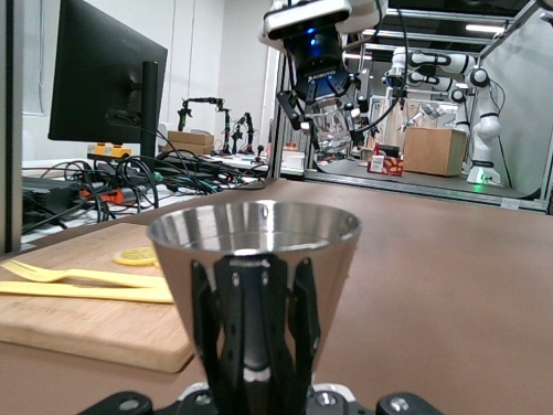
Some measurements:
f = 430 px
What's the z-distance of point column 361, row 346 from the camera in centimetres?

It's 37.0 centimetres away.

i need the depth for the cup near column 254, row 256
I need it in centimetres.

7.7 centimetres, roughly.

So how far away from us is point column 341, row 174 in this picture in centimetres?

About 217.5 centimetres.

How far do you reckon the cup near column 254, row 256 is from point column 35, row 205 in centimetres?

Looks like 65.9 centimetres.

